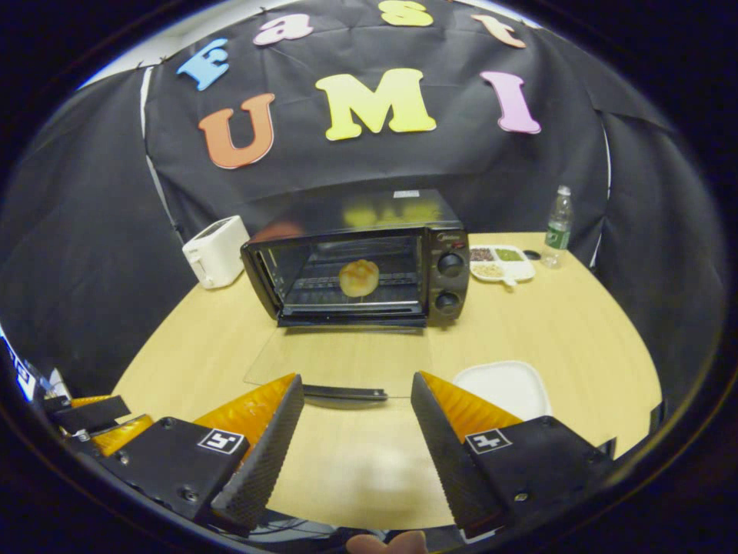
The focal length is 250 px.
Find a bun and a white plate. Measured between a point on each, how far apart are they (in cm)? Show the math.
Bun: pixel (359, 274), depth ≈ 43.4 cm
White plate: pixel (503, 382), depth ≈ 28.0 cm
Gap across the image ≈ 27.2 cm
Depth gap = 43.4 - 28.0 = 15.4 cm
Total distance = √(gap across the image² + depth gap²) = √(27.2² + 15.4²) = 31.3 cm
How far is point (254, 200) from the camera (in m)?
0.769
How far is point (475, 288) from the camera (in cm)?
46.8
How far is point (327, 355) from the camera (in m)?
0.388
